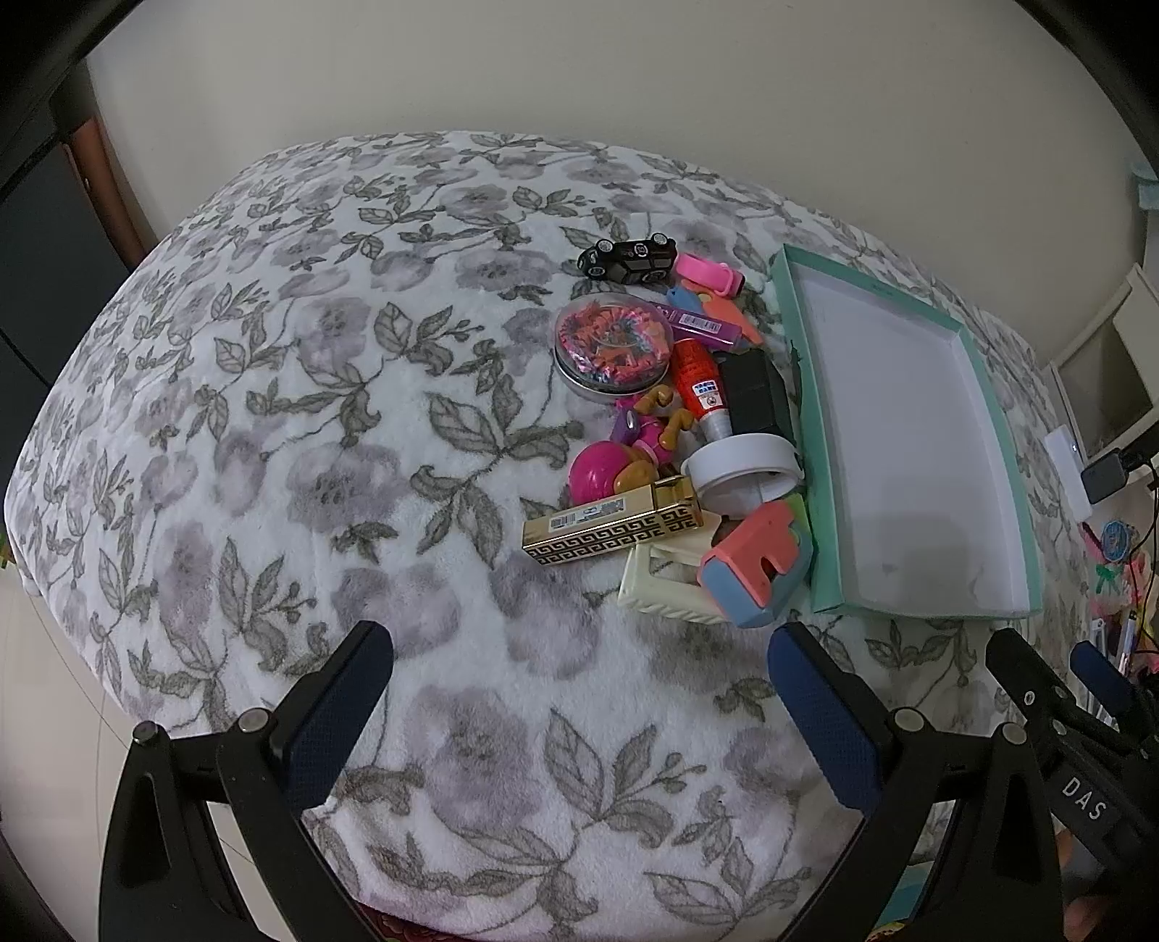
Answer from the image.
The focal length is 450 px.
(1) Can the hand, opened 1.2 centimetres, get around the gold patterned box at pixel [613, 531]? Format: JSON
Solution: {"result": false}
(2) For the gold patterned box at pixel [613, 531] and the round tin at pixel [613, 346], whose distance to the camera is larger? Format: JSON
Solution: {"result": "round tin"}
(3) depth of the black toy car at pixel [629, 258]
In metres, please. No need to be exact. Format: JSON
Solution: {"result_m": 0.28}
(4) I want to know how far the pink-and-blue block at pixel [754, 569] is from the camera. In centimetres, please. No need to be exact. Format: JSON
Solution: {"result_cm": 17}
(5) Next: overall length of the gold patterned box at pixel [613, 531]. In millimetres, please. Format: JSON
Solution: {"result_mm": 80}
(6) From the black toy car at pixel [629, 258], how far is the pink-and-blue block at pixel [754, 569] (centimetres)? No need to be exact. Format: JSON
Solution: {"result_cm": 22}
